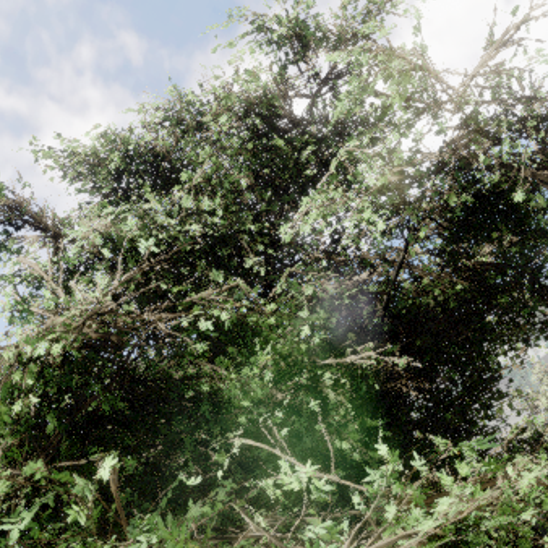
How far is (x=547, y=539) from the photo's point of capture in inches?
169

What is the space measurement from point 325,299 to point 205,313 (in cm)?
172

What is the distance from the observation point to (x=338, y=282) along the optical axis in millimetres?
5002

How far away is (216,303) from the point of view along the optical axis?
11.0ft

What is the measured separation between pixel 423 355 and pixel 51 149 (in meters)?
4.95

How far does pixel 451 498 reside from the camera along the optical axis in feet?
5.81

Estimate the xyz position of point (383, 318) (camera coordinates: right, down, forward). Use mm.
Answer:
(1230, 466, 5609)

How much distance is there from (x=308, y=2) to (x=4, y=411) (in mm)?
4341

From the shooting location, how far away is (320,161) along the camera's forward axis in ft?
20.0

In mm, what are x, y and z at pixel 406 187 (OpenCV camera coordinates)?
(1147, -757, 4269)

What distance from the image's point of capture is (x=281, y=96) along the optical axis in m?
5.56

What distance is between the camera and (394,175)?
4253mm

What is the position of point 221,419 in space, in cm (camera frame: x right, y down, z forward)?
(-33, 103, 401)

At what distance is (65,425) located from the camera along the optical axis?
282cm

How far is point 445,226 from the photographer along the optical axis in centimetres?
484

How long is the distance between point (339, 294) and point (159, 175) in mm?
3721

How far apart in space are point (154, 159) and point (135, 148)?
10.7 inches
